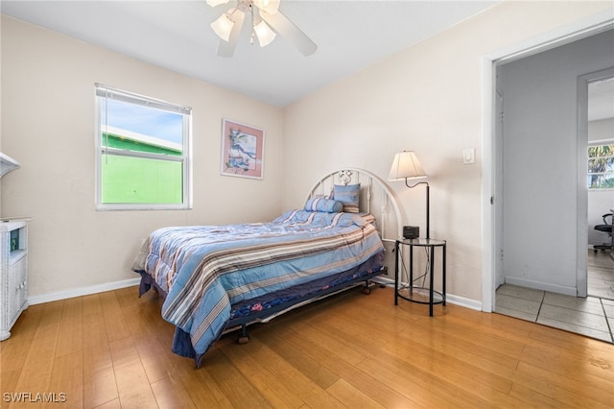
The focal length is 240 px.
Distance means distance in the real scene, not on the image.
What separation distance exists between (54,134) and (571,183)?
5.22m

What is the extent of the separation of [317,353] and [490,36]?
2873 millimetres

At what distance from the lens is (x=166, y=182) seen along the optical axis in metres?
3.17

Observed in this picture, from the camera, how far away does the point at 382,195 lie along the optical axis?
289cm

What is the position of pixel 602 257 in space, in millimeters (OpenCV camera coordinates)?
(4907, 883, 4059)

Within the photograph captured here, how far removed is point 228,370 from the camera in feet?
4.55

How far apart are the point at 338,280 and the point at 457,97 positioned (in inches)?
80.2

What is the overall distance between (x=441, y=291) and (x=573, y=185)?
175cm

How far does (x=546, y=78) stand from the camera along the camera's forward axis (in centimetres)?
265

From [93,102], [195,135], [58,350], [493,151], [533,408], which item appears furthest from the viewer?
[195,135]

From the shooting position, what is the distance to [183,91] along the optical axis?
319 cm

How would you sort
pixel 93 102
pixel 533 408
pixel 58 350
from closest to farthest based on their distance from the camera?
pixel 533 408 < pixel 58 350 < pixel 93 102

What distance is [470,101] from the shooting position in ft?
7.25

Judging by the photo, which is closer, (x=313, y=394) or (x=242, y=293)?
(x=313, y=394)

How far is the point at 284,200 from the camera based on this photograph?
169 inches

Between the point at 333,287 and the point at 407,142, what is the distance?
67.9 inches

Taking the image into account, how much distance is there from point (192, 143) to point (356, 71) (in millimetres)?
2351

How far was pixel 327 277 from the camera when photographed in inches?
82.4

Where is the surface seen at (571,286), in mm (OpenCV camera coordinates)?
(2668, 828, 2471)

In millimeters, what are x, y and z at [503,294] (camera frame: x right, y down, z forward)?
(2026, 926, 2527)

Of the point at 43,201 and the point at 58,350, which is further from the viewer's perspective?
the point at 43,201

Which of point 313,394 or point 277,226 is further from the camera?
point 277,226

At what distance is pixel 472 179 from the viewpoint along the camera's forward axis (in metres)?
2.20
